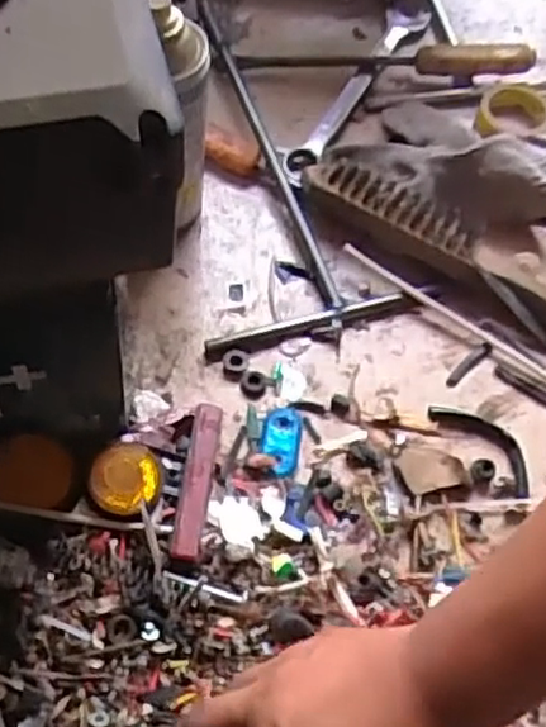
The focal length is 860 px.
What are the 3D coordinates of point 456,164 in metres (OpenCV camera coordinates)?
(0.130, -0.144, 0.642)

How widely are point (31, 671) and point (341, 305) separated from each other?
0.317 metres

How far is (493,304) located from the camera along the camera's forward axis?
61.9cm

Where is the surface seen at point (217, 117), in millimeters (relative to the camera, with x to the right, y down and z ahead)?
(-47, -195, 684)

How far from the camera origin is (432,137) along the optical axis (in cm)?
67.6

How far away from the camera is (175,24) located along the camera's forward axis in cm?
50.6

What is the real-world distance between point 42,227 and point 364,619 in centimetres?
28.8

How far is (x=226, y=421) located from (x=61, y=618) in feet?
0.539

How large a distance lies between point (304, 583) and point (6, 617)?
0.172m

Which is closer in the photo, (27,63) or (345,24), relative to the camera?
(27,63)

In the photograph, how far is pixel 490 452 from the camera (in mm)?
574

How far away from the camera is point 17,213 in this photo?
34.9 centimetres

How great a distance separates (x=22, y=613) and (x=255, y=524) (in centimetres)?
14.6

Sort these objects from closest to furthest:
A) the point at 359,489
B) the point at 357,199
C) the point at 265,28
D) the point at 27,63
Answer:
the point at 27,63, the point at 359,489, the point at 357,199, the point at 265,28

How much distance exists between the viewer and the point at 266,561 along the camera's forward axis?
1.692 ft

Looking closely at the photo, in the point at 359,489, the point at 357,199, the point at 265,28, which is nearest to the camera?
the point at 359,489

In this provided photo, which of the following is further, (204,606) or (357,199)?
(357,199)

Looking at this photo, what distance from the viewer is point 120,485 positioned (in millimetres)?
508

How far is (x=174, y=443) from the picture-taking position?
539 mm

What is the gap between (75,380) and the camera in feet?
1.611

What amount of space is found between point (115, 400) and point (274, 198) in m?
0.226

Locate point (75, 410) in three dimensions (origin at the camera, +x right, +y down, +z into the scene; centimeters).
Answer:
(-12.0, 2.9, 50.8)

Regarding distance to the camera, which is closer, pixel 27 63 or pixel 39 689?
pixel 27 63
